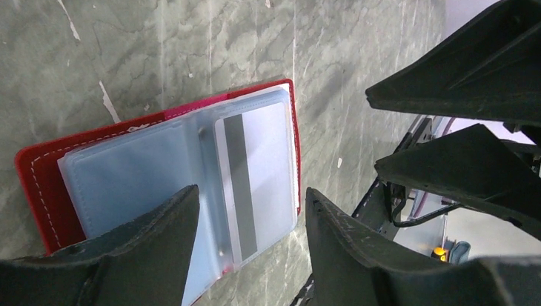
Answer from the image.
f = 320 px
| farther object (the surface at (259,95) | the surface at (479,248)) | the surface at (479,248) |
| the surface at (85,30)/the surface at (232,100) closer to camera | the surface at (85,30) |
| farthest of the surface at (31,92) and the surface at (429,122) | the surface at (429,122) |
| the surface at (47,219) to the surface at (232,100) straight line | 10 cm |
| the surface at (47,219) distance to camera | 11 cm |
